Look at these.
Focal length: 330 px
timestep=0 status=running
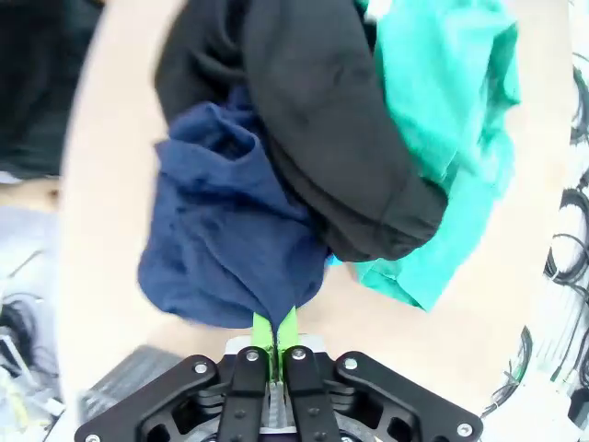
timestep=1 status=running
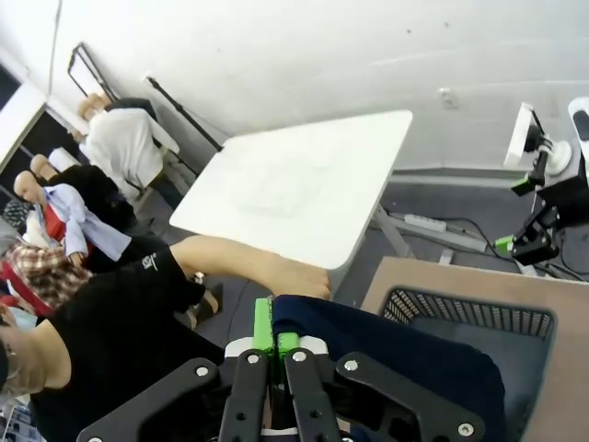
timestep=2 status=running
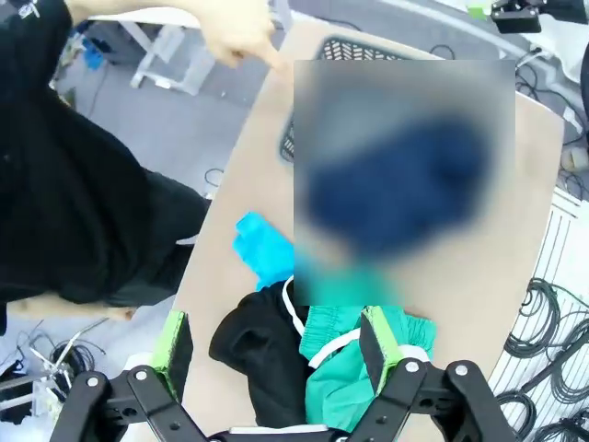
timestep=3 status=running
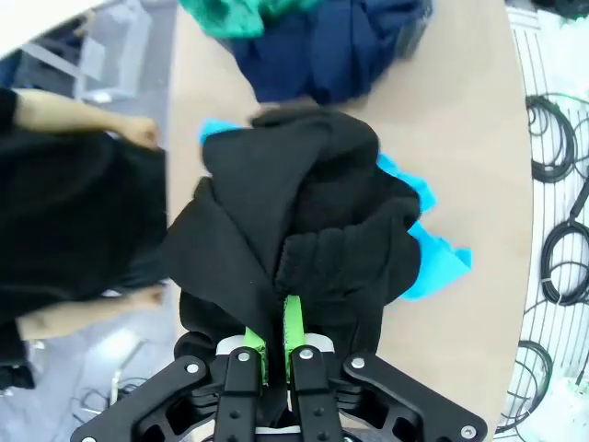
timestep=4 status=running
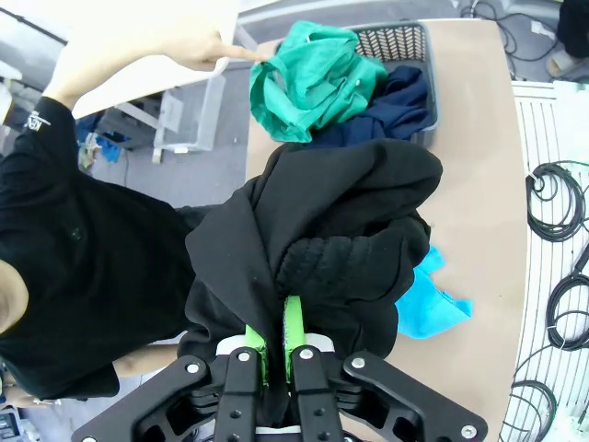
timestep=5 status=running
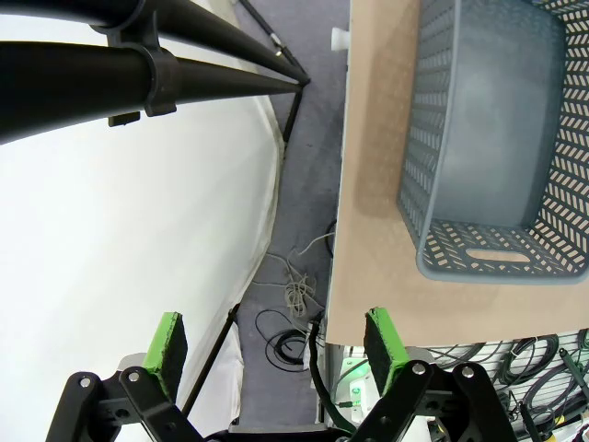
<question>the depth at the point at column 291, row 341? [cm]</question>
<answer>155.0 cm</answer>
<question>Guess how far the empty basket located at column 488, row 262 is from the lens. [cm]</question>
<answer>27.9 cm</answer>
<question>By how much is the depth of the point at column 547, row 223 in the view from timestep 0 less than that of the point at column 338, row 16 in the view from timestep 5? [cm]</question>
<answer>68.6 cm</answer>
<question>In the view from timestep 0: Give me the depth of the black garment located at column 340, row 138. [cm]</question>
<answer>18.2 cm</answer>
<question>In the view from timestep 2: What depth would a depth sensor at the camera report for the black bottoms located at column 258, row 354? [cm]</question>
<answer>43.8 cm</answer>
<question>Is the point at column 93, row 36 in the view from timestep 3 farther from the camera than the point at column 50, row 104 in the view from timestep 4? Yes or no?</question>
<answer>Yes</answer>
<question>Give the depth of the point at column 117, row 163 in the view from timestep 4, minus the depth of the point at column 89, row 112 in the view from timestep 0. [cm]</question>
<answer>191.4 cm</answer>
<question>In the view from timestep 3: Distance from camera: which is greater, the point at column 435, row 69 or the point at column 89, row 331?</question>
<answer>The point at column 89, row 331</answer>
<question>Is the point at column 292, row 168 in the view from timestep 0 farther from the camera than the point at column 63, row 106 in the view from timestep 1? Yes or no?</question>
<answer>No</answer>
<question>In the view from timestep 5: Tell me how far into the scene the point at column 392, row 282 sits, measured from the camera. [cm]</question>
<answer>40.8 cm</answer>
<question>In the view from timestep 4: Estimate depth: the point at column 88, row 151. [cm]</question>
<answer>239.6 cm</answer>
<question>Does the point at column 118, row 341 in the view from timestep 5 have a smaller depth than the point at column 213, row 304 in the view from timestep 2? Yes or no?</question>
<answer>Yes</answer>
